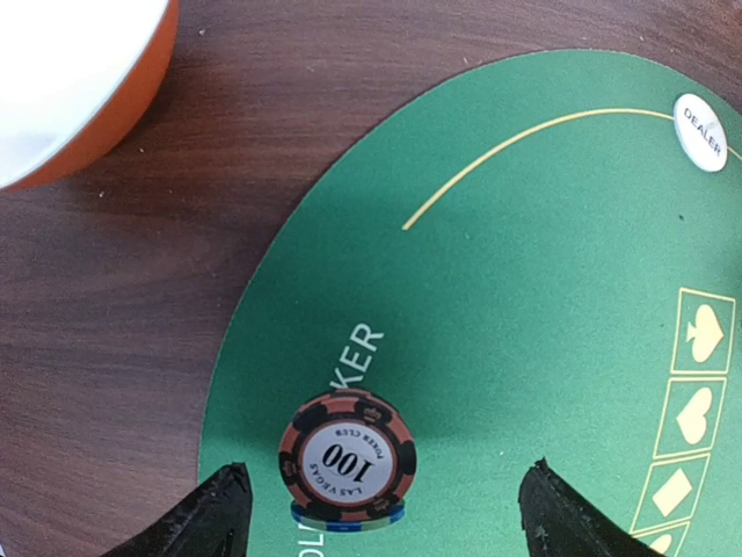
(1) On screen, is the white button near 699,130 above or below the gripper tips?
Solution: Above.
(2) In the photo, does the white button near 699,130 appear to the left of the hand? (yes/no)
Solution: No.
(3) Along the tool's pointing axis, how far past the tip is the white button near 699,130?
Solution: About 4.7 inches.
